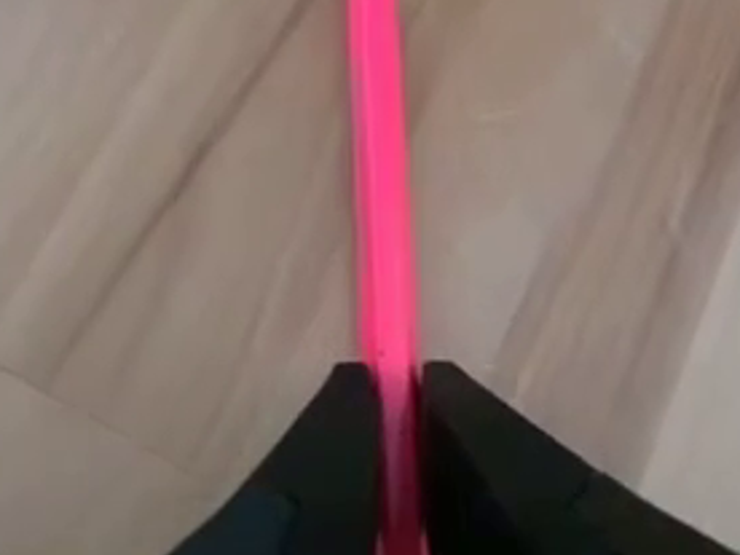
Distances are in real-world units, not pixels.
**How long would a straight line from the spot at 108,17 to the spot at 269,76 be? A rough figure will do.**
I'd say 3 cm.

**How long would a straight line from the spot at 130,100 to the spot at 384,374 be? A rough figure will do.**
I'd say 5 cm.

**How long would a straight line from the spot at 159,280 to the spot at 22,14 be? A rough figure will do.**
I'd say 5 cm.

